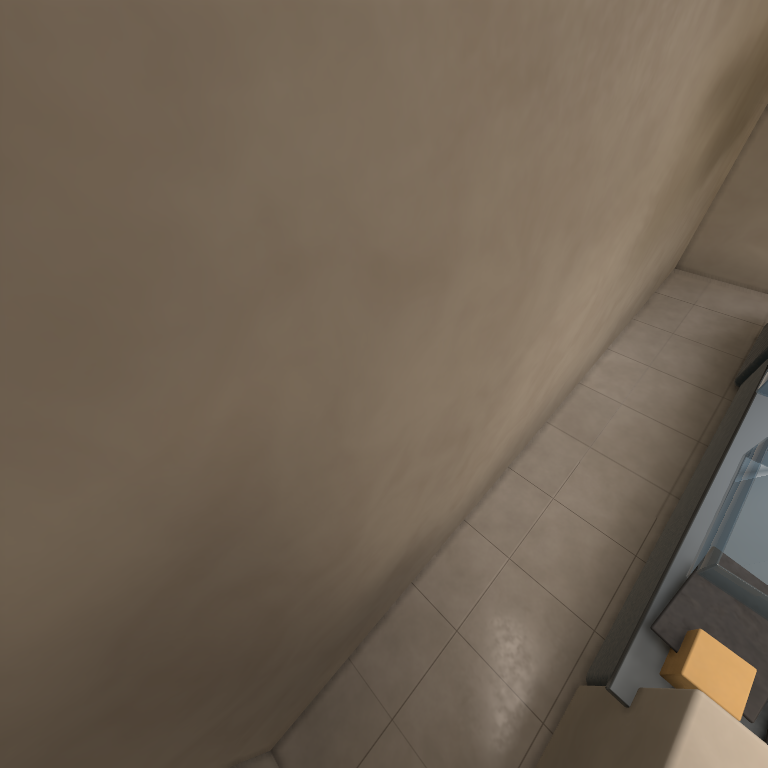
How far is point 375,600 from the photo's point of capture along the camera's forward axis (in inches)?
79.40

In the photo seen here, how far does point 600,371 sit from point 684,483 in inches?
46.89

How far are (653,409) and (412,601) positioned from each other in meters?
2.64

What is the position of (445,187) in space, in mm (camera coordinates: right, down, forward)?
(127, -405, 721)

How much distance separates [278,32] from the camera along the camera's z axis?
15.74 inches

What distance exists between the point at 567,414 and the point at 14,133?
355.0cm

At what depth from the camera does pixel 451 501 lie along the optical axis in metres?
2.13

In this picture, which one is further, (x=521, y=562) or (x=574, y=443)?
(x=574, y=443)

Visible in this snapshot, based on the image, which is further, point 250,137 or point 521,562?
point 521,562

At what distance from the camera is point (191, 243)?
0.44 m

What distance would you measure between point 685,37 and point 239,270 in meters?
1.73

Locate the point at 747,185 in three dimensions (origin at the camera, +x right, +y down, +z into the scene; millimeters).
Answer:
(3609, -1971, 3474)

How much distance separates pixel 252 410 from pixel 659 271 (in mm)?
4343

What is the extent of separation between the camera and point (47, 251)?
35.6 centimetres

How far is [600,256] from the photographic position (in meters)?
1.77

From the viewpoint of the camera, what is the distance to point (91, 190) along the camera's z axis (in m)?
0.36

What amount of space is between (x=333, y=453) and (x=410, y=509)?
2.801 ft

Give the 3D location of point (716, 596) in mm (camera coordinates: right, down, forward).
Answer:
(1419, 907, 1493)

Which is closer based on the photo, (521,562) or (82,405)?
(82,405)

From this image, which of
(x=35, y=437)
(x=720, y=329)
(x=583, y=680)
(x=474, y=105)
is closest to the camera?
(x=35, y=437)

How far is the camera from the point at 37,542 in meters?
0.49

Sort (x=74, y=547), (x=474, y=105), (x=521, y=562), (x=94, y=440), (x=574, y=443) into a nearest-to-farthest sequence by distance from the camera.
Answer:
(x=94, y=440), (x=74, y=547), (x=474, y=105), (x=521, y=562), (x=574, y=443)

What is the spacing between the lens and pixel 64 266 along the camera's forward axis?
37.0cm
